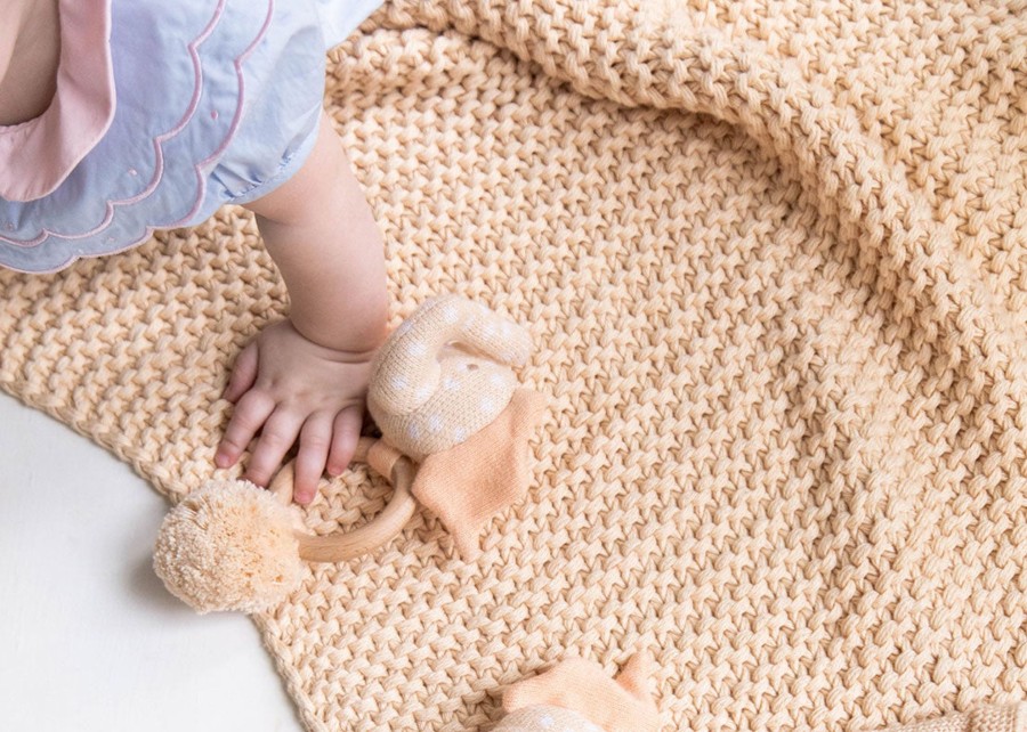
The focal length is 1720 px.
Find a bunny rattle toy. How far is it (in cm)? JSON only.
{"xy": [418, 453], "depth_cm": 61.4}
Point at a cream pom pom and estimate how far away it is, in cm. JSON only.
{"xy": [228, 549], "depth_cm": 58.7}
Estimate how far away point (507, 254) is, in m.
0.662
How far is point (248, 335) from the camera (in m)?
0.652
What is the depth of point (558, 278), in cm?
66.0
